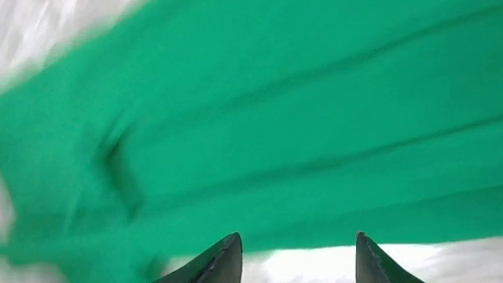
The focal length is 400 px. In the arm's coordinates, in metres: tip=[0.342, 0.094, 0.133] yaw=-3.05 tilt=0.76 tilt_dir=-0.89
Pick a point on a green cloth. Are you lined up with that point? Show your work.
Green cloth: at (310, 99)
Going straight down, the gripper lands at: (395, 179)
Offset right in the image ≈ -0.058 m
Offset up in the image ≈ 0.049 m
Image right, in the arm's axes = (cos(yaw), sin(yaw)) = (cos(-3.05), sin(-3.05)) = (-0.996, -0.091)
Image up, in the arm's axes = (-sin(yaw), cos(yaw)) = (0.091, -0.996)
Move = offset right × image right + offset up × image up = -0.058 × (-0.996, -0.091) + 0.049 × (0.091, -0.996) = (0.062, -0.044) m
Goal = tip + move = (0.342, 0.094) + (0.062, -0.044) = (0.404, 0.050) m
Length of the move = √(0.062² + (-0.044)²) = 0.076 m
Lined up (within 0.02 m)? 0.076 ≥ 0.02, so no
